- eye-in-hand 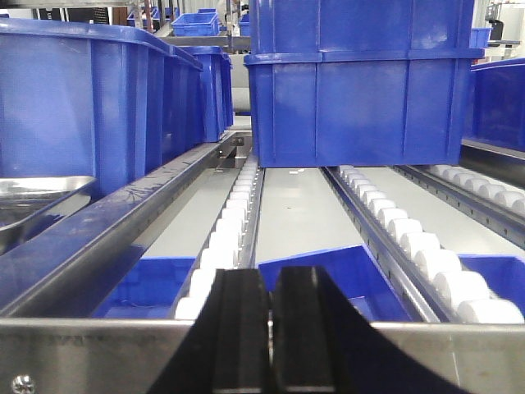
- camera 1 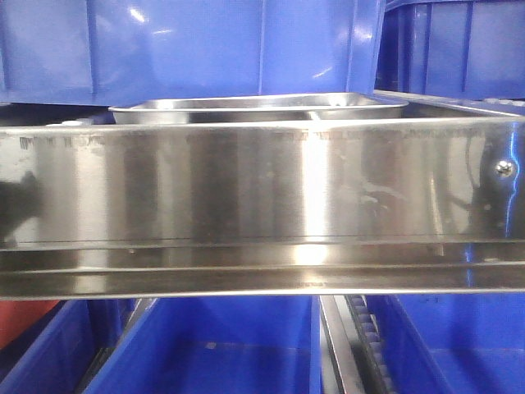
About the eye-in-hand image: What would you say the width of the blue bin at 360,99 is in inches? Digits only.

6.8

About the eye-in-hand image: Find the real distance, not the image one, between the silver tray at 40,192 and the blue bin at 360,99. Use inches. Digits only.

17.8

